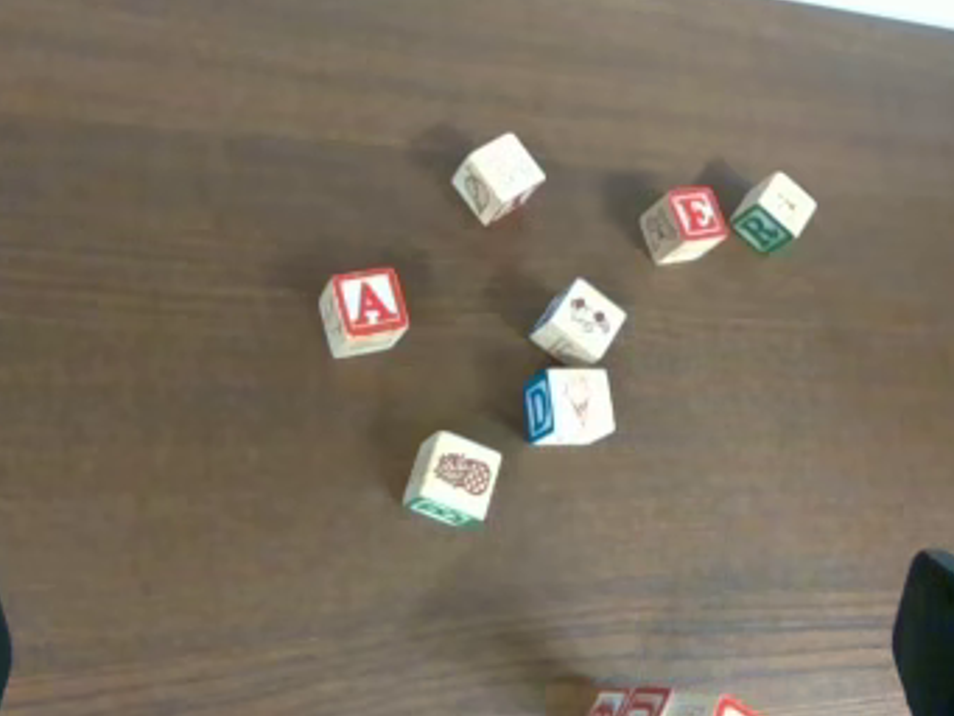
The side-to-side move that centers the gripper on the pale block at x=577, y=328 is 6 cm to the right.
Looking down the gripper's axis, the fingertips are behind the pale block at x=577, y=328 by 31 cm.
